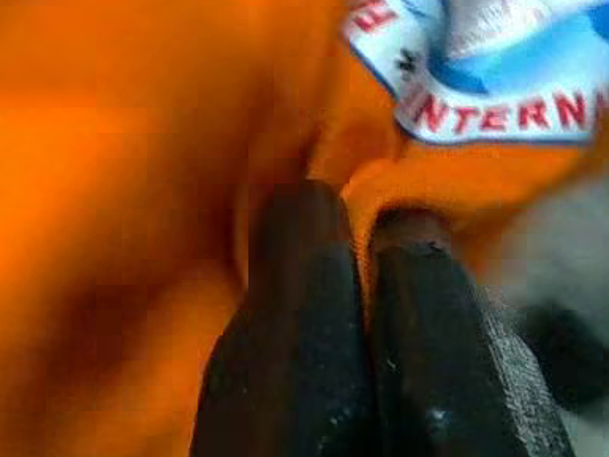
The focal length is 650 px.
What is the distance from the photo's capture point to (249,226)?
84 millimetres

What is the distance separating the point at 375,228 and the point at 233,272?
2.4 centimetres

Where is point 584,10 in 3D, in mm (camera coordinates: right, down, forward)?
(43, -34, 97)

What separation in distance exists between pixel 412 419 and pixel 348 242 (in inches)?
0.86

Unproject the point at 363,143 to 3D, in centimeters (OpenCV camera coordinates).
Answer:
(0.9, -1.3, 9.4)

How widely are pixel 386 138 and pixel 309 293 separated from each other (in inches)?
1.45

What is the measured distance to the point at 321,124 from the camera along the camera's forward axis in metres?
0.094

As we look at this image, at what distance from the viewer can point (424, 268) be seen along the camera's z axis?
2.84 inches

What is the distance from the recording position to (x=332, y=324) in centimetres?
6.4

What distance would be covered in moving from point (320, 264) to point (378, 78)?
1.46 inches

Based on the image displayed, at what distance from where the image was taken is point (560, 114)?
9.8 centimetres

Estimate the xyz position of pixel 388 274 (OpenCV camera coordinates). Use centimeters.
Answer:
(0.9, 0.5, 7.3)

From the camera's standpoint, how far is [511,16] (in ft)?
0.317

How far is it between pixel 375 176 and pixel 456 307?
0.029 metres

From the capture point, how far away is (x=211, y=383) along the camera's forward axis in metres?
0.064

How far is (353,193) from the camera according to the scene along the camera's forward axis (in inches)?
3.47

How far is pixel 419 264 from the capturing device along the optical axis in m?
0.073
